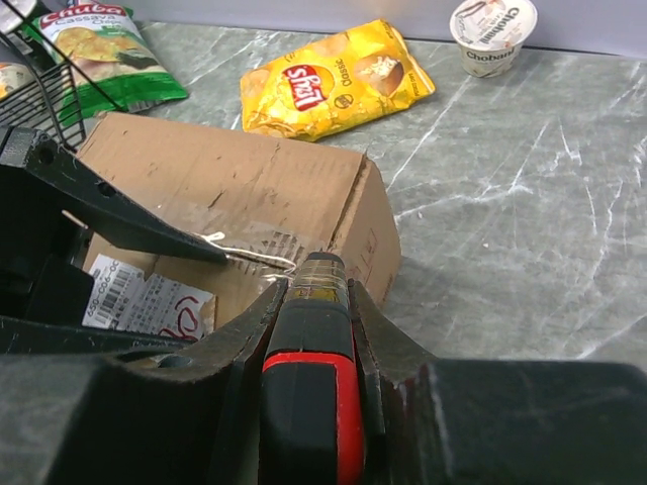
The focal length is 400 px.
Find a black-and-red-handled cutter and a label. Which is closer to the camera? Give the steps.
Black-and-red-handled cutter: pixel (310, 408), depth ≈ 6.9 cm
Label: pixel (158, 305), depth ≈ 25.7 cm
Depths: 6.9 < 25.7
Closer to the camera: black-and-red-handled cutter
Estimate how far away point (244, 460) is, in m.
0.076
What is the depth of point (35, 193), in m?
0.191
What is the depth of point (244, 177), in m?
0.279
